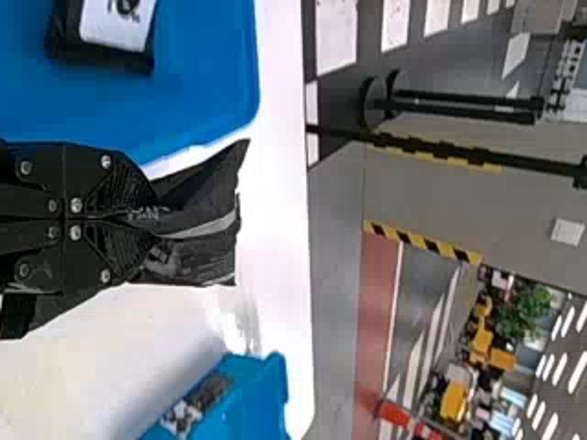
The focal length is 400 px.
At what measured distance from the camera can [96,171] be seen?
0.534ft

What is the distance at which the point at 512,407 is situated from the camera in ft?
27.388

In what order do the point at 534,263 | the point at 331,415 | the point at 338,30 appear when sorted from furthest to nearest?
1. the point at 331,415
2. the point at 534,263
3. the point at 338,30

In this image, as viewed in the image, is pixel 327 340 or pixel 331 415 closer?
pixel 327 340

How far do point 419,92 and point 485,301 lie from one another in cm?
827.4

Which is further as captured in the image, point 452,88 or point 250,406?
point 452,88

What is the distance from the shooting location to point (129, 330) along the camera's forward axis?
394 mm

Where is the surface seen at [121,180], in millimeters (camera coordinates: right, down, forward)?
(-77, -18, 176)

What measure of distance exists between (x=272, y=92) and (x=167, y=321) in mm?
294

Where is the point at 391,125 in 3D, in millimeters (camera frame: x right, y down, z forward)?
(641, -621, 2624)

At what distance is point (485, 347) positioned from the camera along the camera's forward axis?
875.6cm

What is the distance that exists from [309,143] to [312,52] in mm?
435

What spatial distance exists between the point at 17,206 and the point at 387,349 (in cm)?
455.8

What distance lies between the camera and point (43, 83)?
0.269m

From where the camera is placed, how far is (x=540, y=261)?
2.249m

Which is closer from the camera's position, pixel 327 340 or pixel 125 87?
pixel 125 87

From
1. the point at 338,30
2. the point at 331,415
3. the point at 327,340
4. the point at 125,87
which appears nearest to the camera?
the point at 125,87

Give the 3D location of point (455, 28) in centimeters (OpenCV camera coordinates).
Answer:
(142.4, -168.8, 351.0)

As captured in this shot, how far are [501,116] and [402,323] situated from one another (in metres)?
3.056

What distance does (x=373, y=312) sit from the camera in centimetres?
363.6

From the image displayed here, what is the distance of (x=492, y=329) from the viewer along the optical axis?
9.380 m

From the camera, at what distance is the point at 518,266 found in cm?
234.0

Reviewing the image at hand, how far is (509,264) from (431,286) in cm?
312.8
